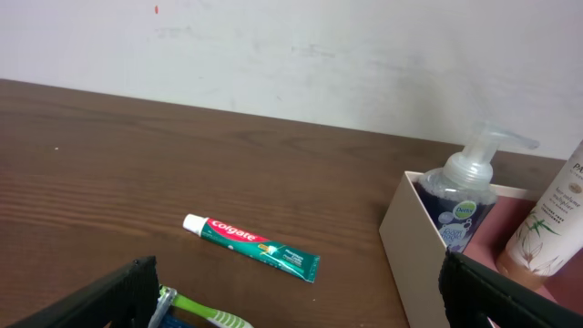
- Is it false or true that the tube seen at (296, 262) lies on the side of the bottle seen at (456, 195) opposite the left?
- False.
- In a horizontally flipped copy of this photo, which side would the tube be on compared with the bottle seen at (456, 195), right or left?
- Right.
